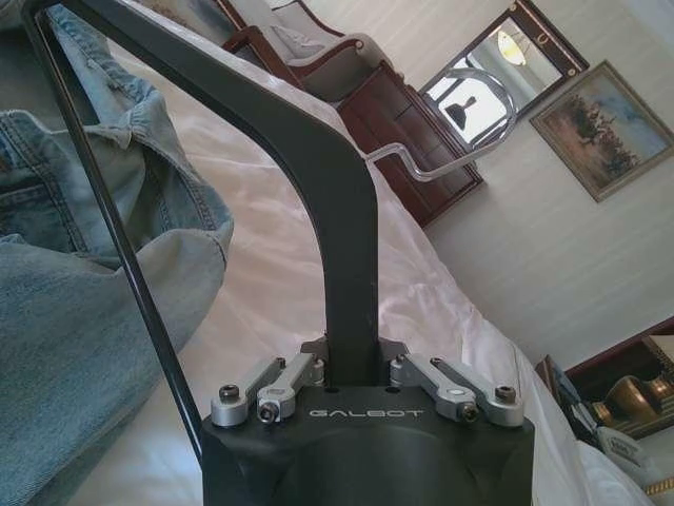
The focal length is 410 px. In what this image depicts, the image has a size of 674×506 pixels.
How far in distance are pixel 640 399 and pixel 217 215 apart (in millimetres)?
2272

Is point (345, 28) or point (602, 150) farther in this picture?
point (345, 28)

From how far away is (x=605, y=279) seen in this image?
3.099 metres

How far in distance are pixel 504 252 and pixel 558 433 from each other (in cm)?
249.7

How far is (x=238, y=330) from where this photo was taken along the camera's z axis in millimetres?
505

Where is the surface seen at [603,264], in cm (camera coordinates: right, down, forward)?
(205.6, 6.5, 308.8)

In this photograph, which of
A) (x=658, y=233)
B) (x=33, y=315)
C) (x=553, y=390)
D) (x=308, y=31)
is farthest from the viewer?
(x=308, y=31)

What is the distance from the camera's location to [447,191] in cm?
298.1

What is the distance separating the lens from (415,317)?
3.218ft

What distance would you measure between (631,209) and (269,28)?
300.2cm

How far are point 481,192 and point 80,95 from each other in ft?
10.686

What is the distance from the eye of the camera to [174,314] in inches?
13.46

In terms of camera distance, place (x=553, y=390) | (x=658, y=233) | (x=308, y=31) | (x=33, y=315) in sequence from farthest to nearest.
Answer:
(x=308, y=31) → (x=658, y=233) → (x=553, y=390) → (x=33, y=315)

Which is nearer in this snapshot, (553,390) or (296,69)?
(553,390)

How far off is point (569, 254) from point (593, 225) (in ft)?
0.900

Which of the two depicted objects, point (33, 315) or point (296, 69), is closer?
point (33, 315)

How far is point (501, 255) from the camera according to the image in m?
3.363

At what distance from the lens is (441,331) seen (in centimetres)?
108.1

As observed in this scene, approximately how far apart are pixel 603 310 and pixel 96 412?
3647 millimetres

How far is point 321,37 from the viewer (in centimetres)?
352.7

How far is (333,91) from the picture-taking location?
3412 mm

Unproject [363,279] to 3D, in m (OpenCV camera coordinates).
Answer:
(0.015, 0.012, 0.200)

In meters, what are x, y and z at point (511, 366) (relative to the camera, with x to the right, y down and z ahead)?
(0.504, 0.312, 1.153)
